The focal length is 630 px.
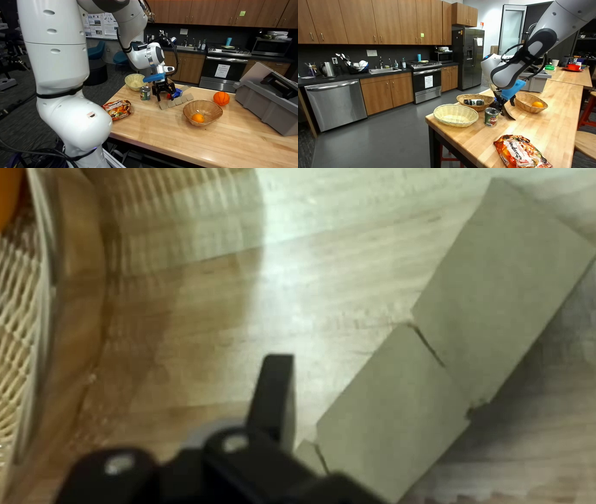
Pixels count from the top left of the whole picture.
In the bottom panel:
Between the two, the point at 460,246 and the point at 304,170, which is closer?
the point at 460,246

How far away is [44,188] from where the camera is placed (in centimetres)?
18.9

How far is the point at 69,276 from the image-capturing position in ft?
0.669

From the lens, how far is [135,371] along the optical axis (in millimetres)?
265

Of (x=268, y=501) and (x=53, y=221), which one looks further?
(x=53, y=221)

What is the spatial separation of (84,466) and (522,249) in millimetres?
116

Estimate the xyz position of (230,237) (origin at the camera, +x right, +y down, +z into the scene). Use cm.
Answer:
(-2.4, -3.6, 23.1)

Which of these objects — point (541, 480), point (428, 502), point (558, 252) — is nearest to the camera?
point (558, 252)

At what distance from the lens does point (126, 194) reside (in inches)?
9.87

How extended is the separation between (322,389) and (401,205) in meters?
0.070

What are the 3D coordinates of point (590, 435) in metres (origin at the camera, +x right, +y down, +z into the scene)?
(0.087, 0.030, 0.182)

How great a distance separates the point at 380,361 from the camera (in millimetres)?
186

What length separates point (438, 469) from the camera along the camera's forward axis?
0.686ft

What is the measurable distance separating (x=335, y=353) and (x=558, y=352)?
0.242 ft

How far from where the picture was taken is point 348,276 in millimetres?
211

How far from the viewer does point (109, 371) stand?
27.3 centimetres

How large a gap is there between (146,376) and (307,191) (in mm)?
105
